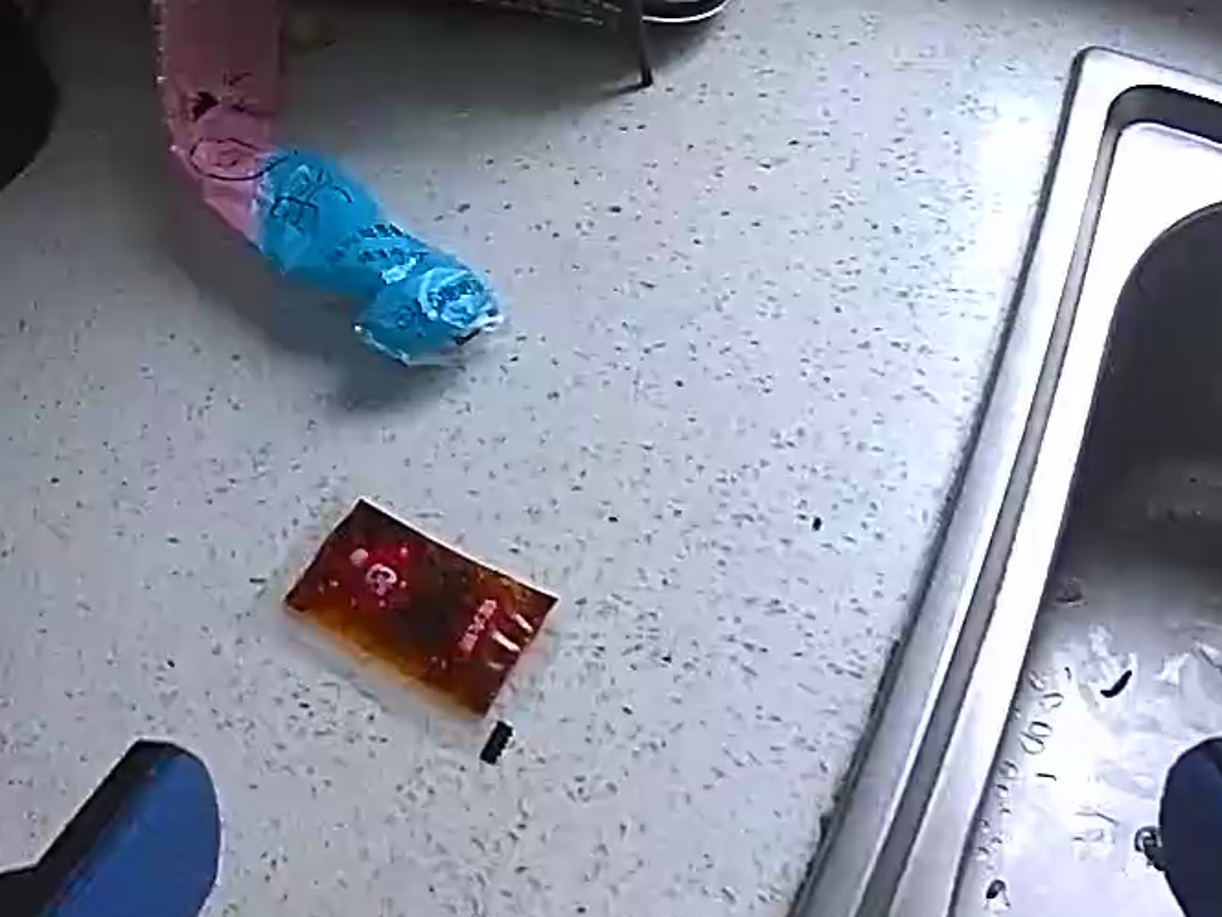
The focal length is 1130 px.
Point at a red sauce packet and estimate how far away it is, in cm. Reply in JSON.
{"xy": [424, 610], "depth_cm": 28.0}
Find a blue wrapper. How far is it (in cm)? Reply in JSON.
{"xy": [321, 227], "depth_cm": 32.5}
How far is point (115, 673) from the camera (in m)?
0.278
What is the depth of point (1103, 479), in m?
0.472
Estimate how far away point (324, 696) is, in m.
0.273
